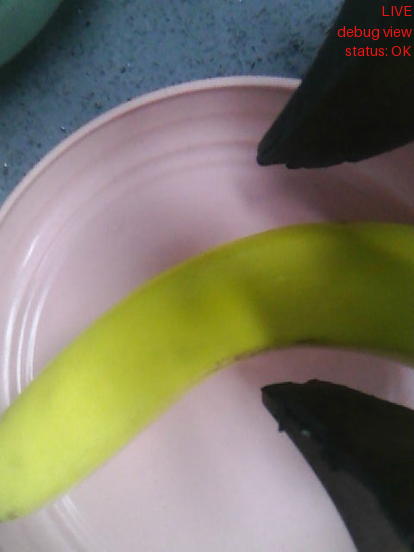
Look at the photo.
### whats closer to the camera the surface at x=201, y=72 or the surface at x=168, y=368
the surface at x=168, y=368

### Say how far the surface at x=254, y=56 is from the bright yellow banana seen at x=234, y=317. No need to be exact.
100 mm

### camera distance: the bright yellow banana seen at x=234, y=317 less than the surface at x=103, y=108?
yes

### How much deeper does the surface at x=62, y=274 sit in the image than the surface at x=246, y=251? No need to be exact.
35 mm

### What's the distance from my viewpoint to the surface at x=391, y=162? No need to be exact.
132 mm

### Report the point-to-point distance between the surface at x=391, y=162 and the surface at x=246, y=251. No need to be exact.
52 mm

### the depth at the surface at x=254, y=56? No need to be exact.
162 mm

